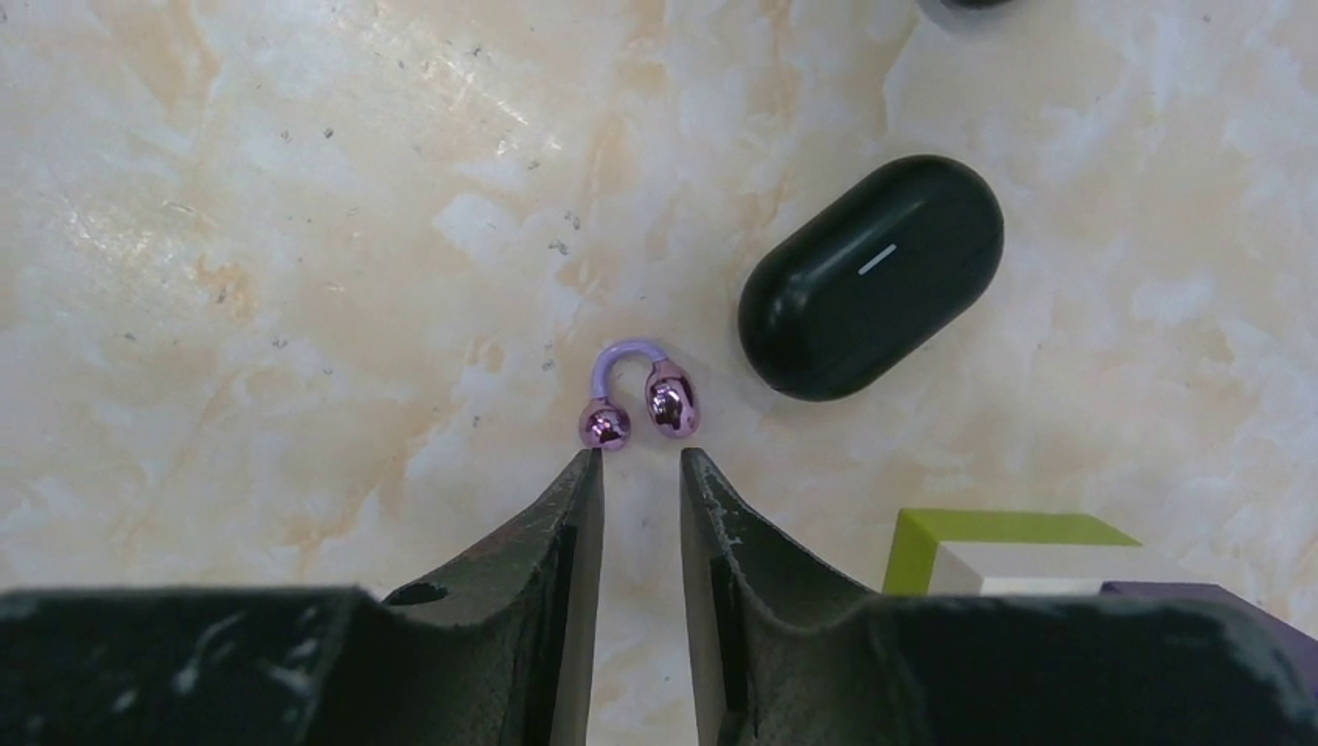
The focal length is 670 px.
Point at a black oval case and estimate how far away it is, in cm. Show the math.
Position in the image: (885, 264)
Edge pixels: (754, 369), (987, 187)
Size in pixels = √((987 - 754)² + (369 - 187)²) = 296 px
Actual size ≈ 6.6 cm
Depth = focal length · actual size / size in pixels = 670 · 6.6 / 296 = 14.9 cm
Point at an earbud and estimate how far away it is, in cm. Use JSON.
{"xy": [670, 395], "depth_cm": 15.6}
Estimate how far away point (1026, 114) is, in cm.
16.7
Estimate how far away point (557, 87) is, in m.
0.148
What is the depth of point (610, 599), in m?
0.181
